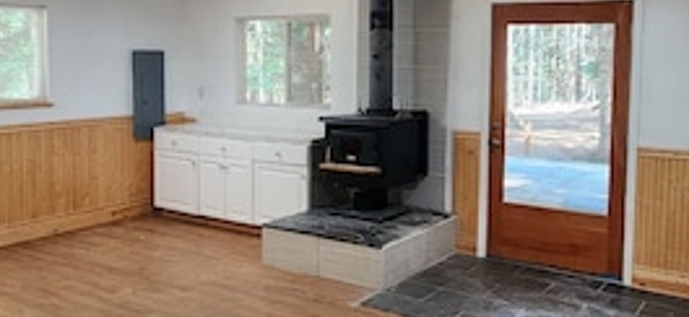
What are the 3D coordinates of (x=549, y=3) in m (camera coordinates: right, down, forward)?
(1.45, -1.10, 5.04)

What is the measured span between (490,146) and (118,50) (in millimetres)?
3400

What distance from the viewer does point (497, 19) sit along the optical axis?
5.27 metres

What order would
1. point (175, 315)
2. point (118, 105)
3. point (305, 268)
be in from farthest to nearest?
point (118, 105) > point (305, 268) > point (175, 315)

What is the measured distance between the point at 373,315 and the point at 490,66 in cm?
213

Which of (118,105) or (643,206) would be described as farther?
(118,105)

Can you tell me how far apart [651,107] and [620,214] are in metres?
0.77

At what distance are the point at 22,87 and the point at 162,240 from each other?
1.70 meters

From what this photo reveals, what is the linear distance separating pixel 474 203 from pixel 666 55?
174 cm

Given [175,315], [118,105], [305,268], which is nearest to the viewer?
[175,315]

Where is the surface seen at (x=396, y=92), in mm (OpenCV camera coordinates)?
(415, -537, 5732)

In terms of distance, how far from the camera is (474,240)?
559 cm

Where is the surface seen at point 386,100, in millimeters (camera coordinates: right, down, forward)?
(320, -457, 5522)

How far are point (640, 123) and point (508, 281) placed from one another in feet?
4.53

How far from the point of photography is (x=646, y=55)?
4749 millimetres

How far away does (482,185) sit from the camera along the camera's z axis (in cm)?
551

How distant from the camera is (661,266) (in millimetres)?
4865

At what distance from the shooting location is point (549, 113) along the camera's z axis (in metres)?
5.20

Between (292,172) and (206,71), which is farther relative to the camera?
(206,71)

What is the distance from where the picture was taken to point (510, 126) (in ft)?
17.6

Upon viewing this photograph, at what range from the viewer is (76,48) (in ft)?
20.0

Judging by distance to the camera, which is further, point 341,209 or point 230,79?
point 230,79

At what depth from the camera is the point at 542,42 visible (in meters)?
5.15
